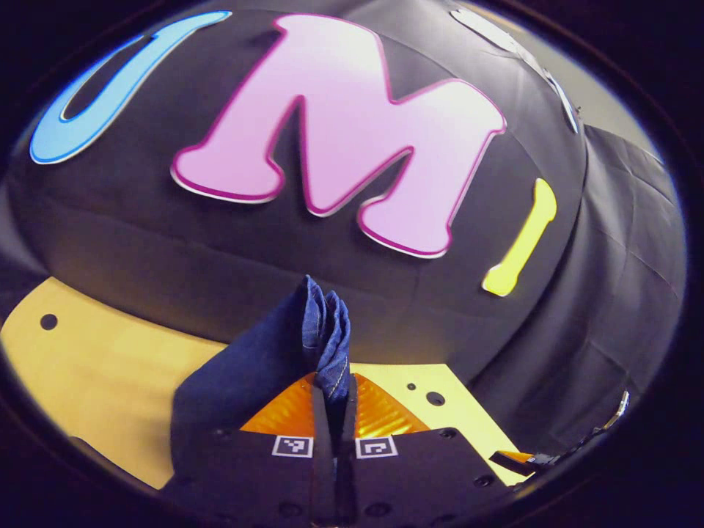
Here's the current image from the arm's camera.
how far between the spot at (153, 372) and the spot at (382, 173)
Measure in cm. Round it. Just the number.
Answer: 44
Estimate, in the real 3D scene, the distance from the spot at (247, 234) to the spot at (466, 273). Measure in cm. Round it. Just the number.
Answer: 33
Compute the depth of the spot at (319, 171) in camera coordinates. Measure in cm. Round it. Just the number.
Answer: 21
